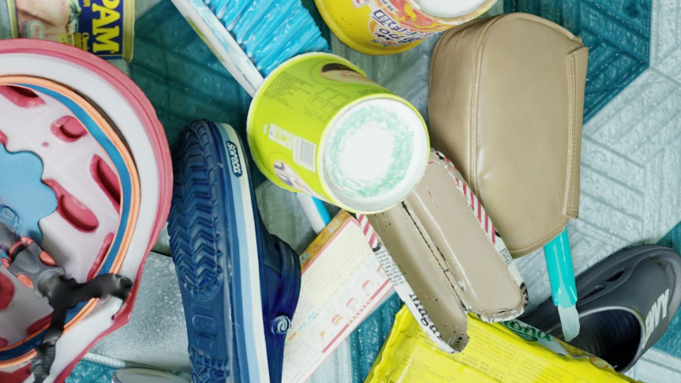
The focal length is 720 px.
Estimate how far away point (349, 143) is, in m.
0.469
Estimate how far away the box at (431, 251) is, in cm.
58.5
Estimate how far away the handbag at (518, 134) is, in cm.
63.8
